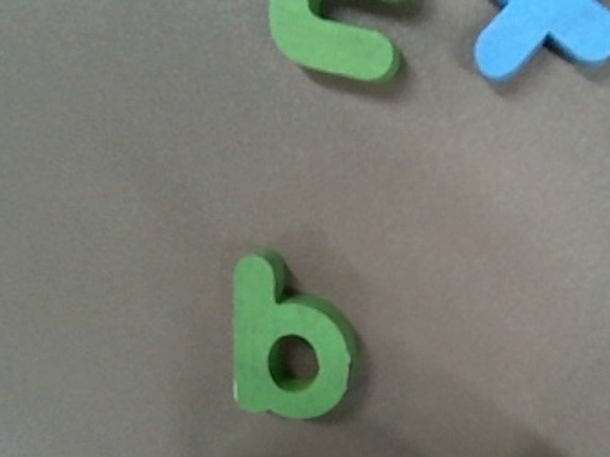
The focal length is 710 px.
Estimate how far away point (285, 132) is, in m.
0.138
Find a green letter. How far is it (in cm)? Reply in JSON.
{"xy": [267, 317], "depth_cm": 13.9}
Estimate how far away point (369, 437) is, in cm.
15.0
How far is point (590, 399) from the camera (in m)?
0.139
